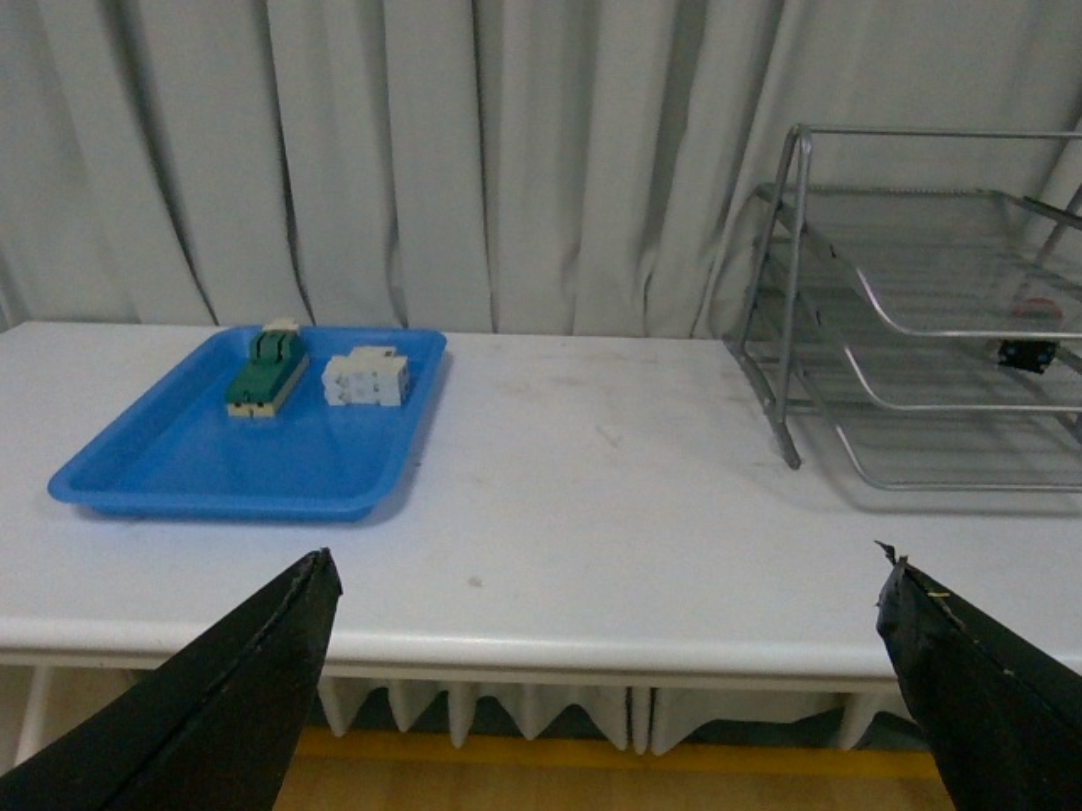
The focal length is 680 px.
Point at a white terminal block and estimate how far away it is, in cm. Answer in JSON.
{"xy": [369, 375], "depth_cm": 64.5}
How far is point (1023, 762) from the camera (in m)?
0.07
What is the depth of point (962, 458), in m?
0.60
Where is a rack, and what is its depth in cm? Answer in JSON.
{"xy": [974, 288], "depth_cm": 69.1}
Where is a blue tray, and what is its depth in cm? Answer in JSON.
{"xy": [174, 457], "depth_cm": 58.3}
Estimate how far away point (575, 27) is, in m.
0.62
